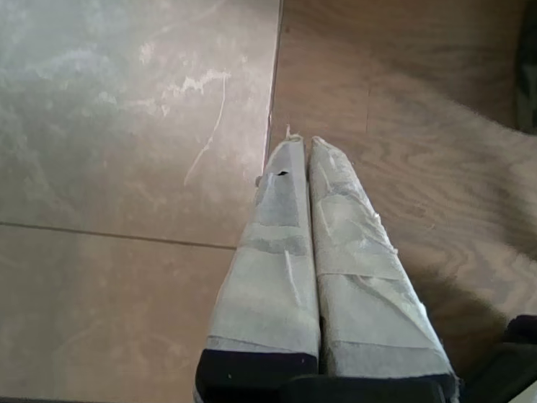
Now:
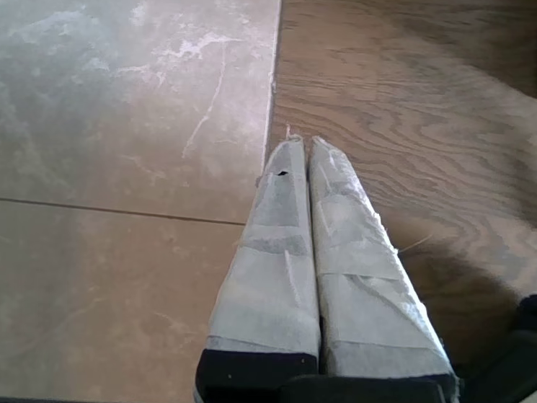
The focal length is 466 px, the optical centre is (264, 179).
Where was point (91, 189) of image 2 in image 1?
[96, 214]
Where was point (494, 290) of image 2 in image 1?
[483, 313]
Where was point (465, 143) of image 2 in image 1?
[450, 171]
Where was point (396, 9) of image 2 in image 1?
[383, 49]
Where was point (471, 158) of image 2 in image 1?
[456, 186]
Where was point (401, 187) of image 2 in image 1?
[391, 213]
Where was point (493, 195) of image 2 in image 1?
[478, 221]
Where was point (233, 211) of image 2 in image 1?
[231, 237]
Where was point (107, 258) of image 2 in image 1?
[109, 281]
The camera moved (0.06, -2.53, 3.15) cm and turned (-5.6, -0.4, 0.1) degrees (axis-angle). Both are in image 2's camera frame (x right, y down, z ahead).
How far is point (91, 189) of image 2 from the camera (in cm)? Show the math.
Match in image 1: (96, 214)
Lens distortion: small
Without the rotation = (96, 214) rotated by (5.6, 0.4, -0.1) degrees = (100, 169)
Shift in y = 169 - 189 = -20 px
Pixels from centre = 169 - 179 = -10 px
Depth = (focal length · move down - pixels from centre · move ahead) / shift = (466 · (-2.53) - (-10) · 3.15) / (-20) = (-1178.98 - (-31.5)) / (-20) = -1147.48 / (-20) = 57.4 cm
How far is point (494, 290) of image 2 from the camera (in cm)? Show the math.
Match in image 1: (483, 313)
Lens distortion: small
Without the rotation = (483, 313) rotated by (5.6, 0.4, -0.1) degrees = (482, 265)
Shift in y = 265 - 290 = -25 px
Pixels from centre = 265 - 179 = 86 px
Depth = (focal length · move down - pixels from centre · move ahead) / shift = (466 · (-2.53) - 86 · 3.15) / (-25) = (-1178.98 - 270.9) / (-25) = -1449.88 / (-25) = 58.0 cm
